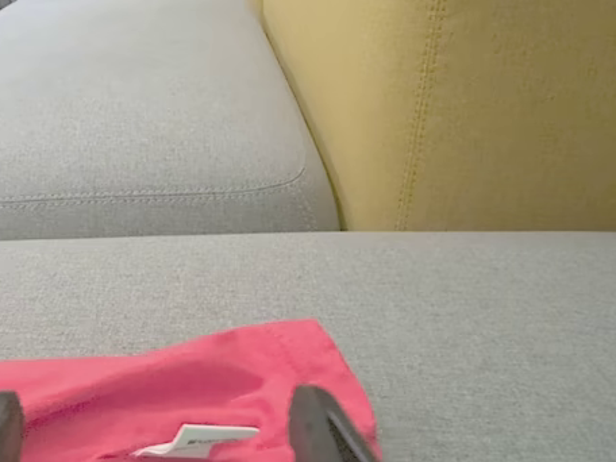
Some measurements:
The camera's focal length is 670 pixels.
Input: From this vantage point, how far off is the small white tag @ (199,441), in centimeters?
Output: around 19.3 cm
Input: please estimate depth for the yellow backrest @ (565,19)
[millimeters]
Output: around 533 mm
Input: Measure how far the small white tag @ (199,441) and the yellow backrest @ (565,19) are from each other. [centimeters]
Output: around 44.2 cm
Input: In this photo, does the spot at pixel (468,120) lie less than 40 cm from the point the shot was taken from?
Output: no
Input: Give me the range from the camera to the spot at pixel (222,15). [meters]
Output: around 1.192 m
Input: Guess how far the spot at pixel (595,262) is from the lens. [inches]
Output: around 17.2 in
